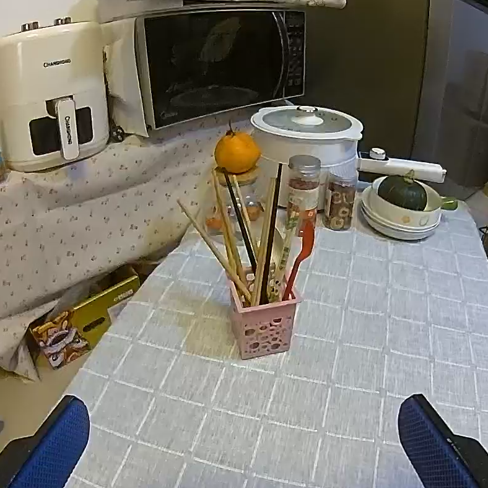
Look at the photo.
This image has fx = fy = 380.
Q1. need distance the table at [370, 448] to the white cooker at [308, 135]
Answer in a sentence.
A1. It's about 53.8 centimetres.

Q2. need distance the microwave at [222, 67] to the pink holder at [266, 321]
Answer in a sentence.
A2. It's about 58.1 centimetres.

Q3. need distance the air fryer at [51, 98] to the orange at [237, 152]
Answer in a sentence.
A3. It's about 36.9 centimetres.

Q4. Planning a pinch grasp on the orange at [237, 152]: how wide is it? Tell me briefly.
A4. Maybe 8.1 centimetres.

